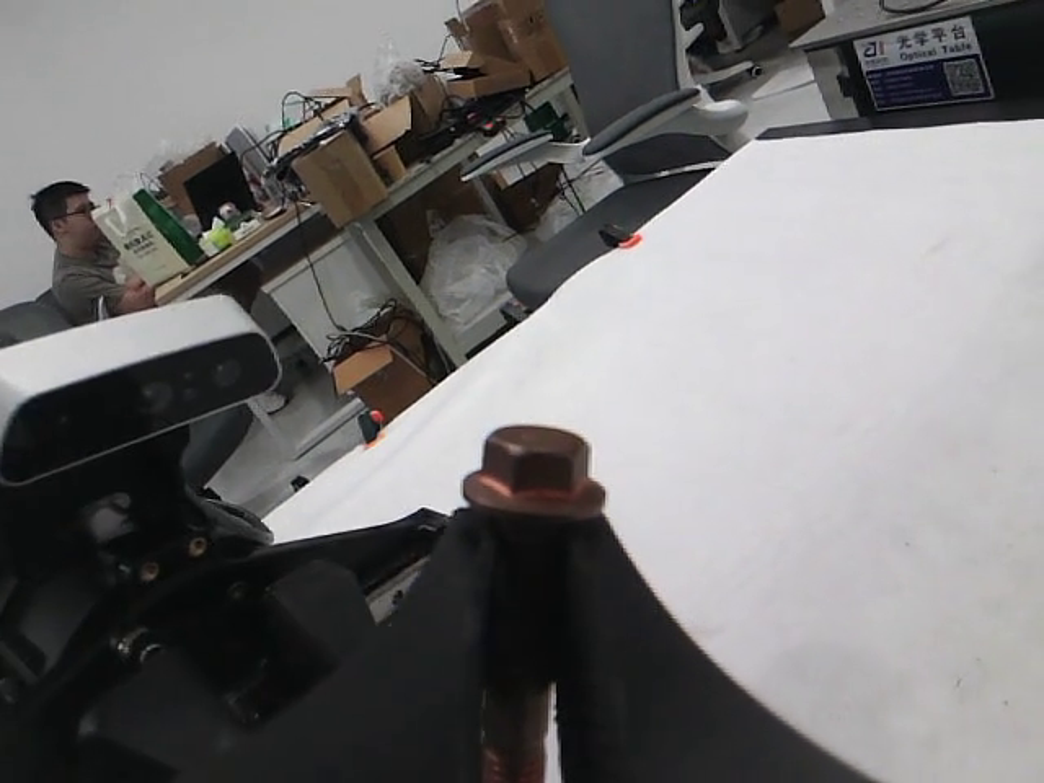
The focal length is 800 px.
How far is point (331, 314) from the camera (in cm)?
252.5
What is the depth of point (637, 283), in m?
0.638
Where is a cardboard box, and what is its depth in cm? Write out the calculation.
Location: (338, 175)
Edge pixels: (314, 197), (370, 160)
Apparent size = √((370 − 314)² + (197 − 160)²) = 67 px
Actual size ≈ 16.5 cm
Distance from the camera = focal length × actual size ÷ apparent size = 800 × 16.5 ÷ 67 = 197.0 cm
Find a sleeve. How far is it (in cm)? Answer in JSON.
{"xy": [77, 286], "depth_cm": 270.7}
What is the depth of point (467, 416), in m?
0.594
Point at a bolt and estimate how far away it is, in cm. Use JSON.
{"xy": [534, 465], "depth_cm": 10.4}
